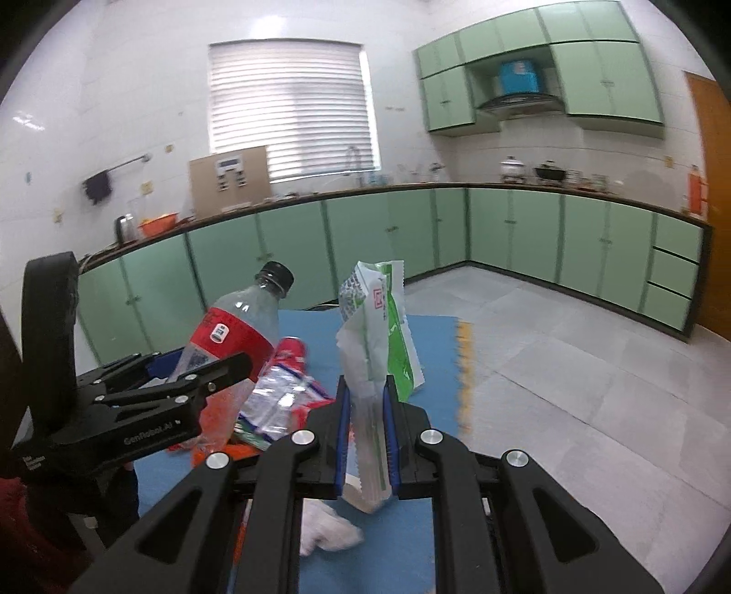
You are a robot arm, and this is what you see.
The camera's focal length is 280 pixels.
What is the distance between the camera and the upright green-and-white wrapper located at 379,329?
(A) 0.7 ft (B) 0.2 ft (C) 0.4 ft (D) 0.1 ft

(C) 0.4 ft

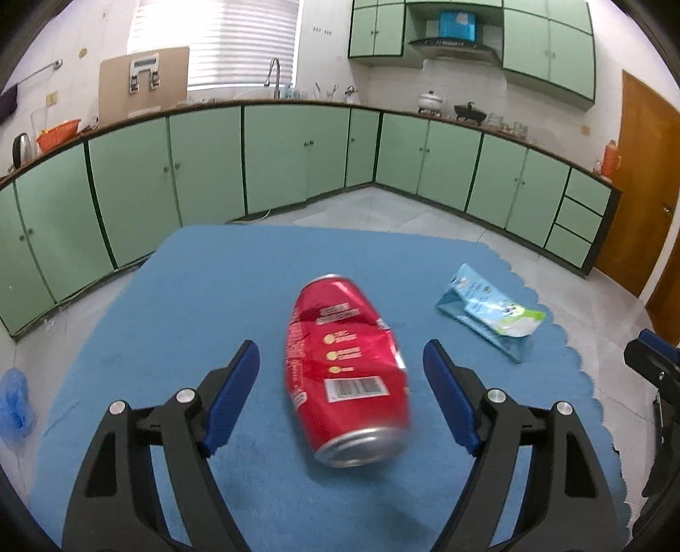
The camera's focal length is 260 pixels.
What is the distance between the camera and the flattened light-blue carton located at 489,316?
(A) 3.0 ft (B) 0.8 ft (C) 1.9 ft (D) 1.2 ft

(B) 0.8 ft

